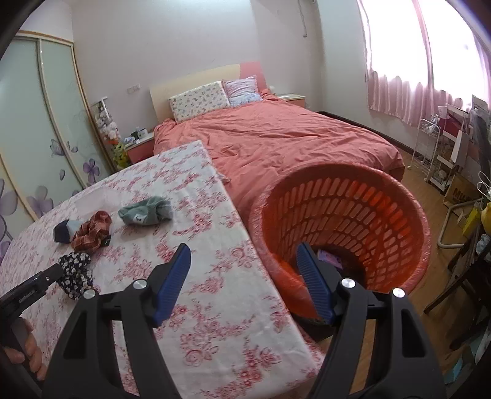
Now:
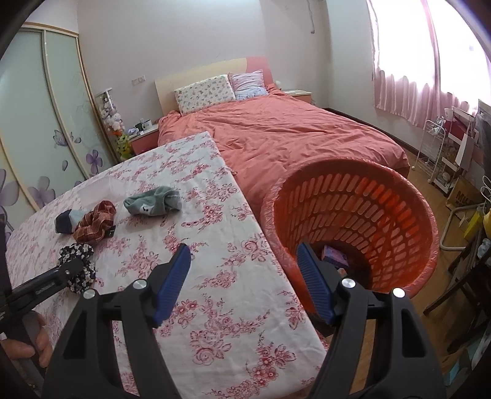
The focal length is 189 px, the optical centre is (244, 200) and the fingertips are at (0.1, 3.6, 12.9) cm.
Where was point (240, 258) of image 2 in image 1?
[227, 265]
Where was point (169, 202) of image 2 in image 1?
[161, 211]
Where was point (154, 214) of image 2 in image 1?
[147, 223]
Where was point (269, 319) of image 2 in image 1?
[254, 322]
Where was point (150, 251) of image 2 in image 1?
[143, 259]
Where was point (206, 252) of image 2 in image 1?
[196, 259]
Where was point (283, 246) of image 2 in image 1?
[270, 252]
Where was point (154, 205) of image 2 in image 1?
[147, 215]
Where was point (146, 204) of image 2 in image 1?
[139, 214]
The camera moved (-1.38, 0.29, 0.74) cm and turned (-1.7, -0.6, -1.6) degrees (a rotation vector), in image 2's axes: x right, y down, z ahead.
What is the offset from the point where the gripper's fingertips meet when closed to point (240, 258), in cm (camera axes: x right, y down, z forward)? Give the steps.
In image 1: (227, 265)
Lens distortion: small
Without the rotation = (227, 265) rotated by (1.7, 0.6, 1.6) degrees = (227, 258)
Parallax in x = 227 - 240 = -13 px
Pixels from centre = 227 - 244 = -17 px
Depth = (focal length × move right - pixels from centre × move ahead) / parallax = (189 × (-1.38) - (-17) × 0.74) / (-13) = (-260.82 - (-12.58)) / (-13) = -248.24 / (-13) = 19.1 cm
Right of the camera ≈ -0.4 cm
Down from the camera ≈ 6.1 cm
From the fingertips = (right, down, depth) - fingertips = (-0.4, 6.1, 19.1) - (0.1, 3.6, 12.9) = (-0.5, 2.5, 6.2) cm
Would the fingertips close on that exact spot? no
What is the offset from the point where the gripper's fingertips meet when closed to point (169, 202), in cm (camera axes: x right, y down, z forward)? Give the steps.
In image 1: (161, 211)
Lens distortion: small
Without the rotation = (161, 211) rotated by (1.7, 0.6, 1.6) degrees = (163, 203)
Parallax in x = 163 - 169 = -6 px, too small to triangulate
Estimated depth ≈ 25.2 cm
Right of the camera ≈ -10.5 cm
Down from the camera ≈ 0.2 cm
From the fingertips = (right, down, depth) - fingertips = (-10.5, 0.2, 25.2) - (0.1, 3.6, 12.9) = (-10.6, -3.4, 12.3) cm
Would the fingertips close on that exact spot? no
